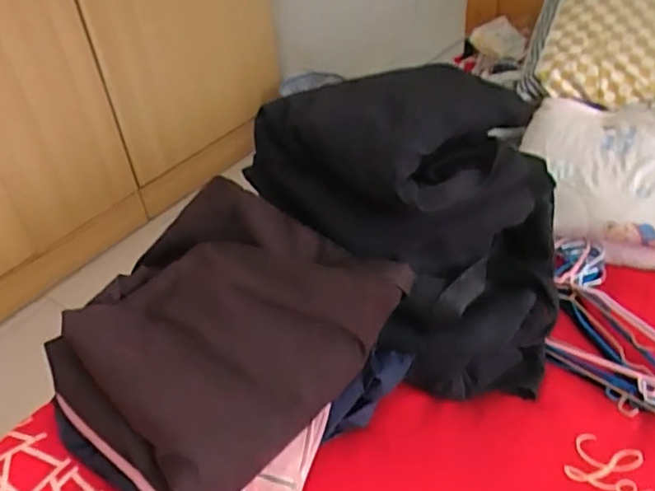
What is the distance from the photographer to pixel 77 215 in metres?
1.69

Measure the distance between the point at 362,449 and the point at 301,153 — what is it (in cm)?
38.0

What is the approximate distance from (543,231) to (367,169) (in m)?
0.32

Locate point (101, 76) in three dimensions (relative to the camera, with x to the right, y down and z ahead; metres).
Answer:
(-0.597, -0.448, 1.554)

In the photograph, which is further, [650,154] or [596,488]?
[650,154]

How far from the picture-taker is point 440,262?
0.84m

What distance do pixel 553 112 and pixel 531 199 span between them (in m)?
0.37

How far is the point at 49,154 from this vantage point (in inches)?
61.02

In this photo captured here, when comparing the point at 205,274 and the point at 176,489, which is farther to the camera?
the point at 205,274

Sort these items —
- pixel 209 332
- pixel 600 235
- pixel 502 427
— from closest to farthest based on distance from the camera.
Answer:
pixel 209 332, pixel 502 427, pixel 600 235

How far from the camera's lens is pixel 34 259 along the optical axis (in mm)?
1615

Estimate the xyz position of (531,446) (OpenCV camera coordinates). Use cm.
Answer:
(24.9, 24.5, 71.6)

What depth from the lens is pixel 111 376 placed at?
612 mm

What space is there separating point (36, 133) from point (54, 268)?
39.3 centimetres

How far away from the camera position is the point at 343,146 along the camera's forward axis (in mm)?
695

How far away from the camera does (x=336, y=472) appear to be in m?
0.71

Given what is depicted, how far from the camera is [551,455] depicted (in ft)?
2.31

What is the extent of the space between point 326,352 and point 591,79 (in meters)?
0.89

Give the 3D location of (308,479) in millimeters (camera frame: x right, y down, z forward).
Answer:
(-23, 279, 698)

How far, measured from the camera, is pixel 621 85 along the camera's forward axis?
1.17 m

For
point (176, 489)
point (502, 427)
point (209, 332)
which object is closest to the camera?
point (176, 489)

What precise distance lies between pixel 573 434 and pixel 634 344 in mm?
179

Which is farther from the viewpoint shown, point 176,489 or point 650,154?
point 650,154
